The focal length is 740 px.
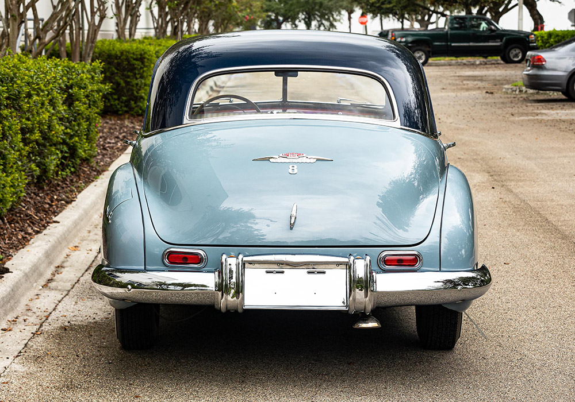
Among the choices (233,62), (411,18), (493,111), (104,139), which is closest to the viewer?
(233,62)

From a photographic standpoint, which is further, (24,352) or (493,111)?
(493,111)

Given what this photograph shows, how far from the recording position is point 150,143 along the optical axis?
4.08 meters

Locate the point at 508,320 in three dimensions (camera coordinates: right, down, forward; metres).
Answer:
(1.32, 0.71, 4.41)

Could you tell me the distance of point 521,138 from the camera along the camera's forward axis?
11883 millimetres

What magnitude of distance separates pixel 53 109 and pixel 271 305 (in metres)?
4.71

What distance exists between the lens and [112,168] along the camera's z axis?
8.88 m

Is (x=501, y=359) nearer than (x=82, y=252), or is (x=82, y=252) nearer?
(x=501, y=359)

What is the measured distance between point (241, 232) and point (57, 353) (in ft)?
4.35

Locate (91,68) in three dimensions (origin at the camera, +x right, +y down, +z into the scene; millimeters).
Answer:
(-2390, -1613, 9000)

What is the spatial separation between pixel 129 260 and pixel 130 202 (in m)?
0.33

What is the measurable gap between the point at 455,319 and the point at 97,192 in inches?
183

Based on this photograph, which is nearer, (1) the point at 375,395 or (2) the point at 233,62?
(1) the point at 375,395

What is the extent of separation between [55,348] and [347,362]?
1.58m

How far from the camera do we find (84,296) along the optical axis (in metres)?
4.90

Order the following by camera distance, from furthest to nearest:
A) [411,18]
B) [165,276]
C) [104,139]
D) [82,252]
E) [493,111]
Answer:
[411,18] → [493,111] → [104,139] → [82,252] → [165,276]

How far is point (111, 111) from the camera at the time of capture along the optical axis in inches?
513

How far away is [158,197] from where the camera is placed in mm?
3637

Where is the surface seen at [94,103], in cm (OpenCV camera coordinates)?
(-228, -115, 871)

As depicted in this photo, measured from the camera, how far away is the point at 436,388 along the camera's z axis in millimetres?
3500

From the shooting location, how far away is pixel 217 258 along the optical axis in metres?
3.38

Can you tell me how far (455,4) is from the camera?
42.6 m

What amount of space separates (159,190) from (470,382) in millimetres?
1781
